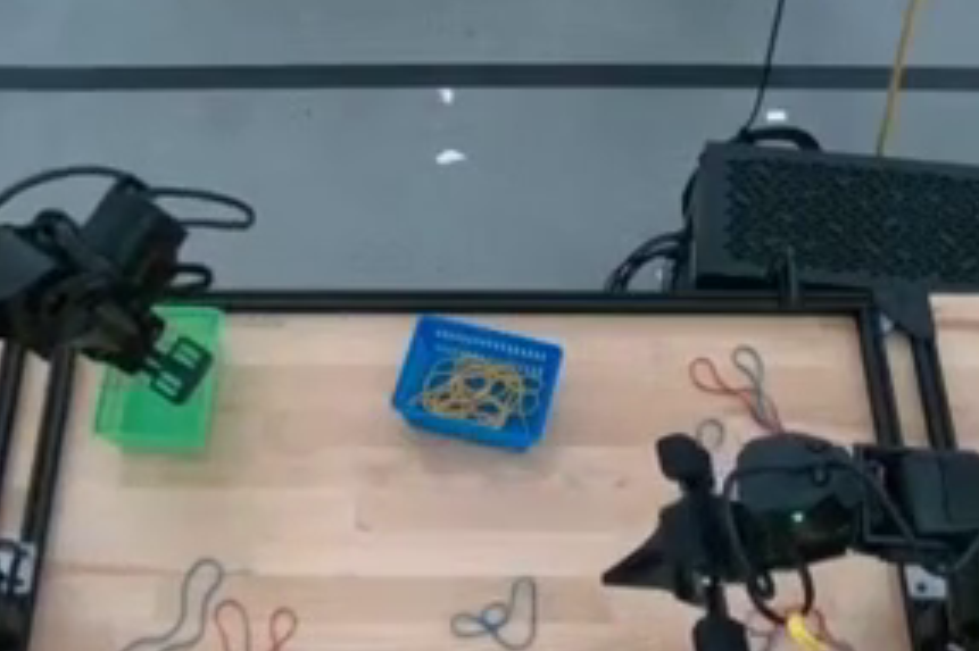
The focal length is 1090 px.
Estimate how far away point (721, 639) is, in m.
0.799
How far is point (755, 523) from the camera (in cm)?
80.4
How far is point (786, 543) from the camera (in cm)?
79.7
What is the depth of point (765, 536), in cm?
79.8
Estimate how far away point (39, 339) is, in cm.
82.8
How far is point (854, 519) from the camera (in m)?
0.746
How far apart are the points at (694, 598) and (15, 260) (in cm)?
55.7
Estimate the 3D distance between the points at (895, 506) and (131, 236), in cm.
59.8
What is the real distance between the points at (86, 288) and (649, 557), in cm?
47.7
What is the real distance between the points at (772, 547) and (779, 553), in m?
0.007
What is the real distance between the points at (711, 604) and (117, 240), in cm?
53.5
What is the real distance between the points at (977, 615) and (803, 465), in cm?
28.8
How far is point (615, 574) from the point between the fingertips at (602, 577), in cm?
1.7
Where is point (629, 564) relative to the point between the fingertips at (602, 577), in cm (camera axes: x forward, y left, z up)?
-2.0, -1.9, 1.3
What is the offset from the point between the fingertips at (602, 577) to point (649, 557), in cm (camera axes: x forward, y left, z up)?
-2.5, -3.5, 1.9
